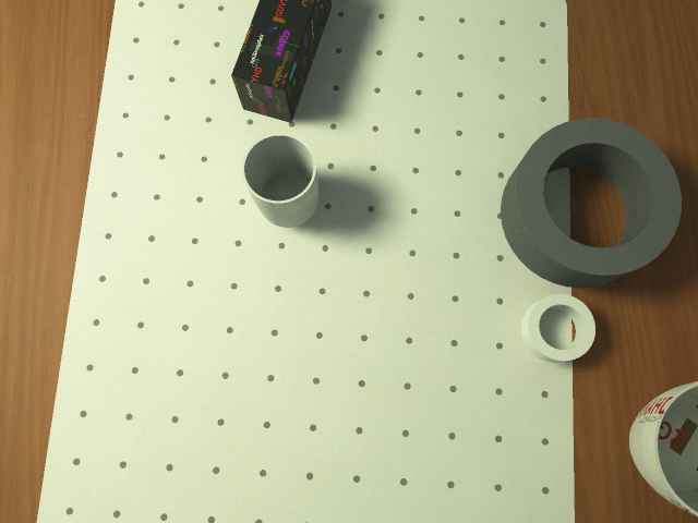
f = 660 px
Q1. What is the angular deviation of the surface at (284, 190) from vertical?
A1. 90°

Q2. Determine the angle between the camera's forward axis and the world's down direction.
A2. 12°

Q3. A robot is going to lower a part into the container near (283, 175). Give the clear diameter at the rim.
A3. 4.6 cm

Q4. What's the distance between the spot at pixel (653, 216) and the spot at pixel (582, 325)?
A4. 8.9 cm

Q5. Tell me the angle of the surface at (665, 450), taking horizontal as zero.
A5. 0°

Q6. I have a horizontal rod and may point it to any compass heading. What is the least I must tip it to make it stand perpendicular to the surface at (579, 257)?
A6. 90°

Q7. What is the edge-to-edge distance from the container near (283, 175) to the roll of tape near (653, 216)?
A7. 13.7 cm

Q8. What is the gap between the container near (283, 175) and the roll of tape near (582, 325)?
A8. 17.3 cm

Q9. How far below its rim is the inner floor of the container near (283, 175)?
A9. 6.4 cm

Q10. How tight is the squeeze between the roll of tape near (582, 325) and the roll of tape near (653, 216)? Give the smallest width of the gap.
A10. 1.1 cm

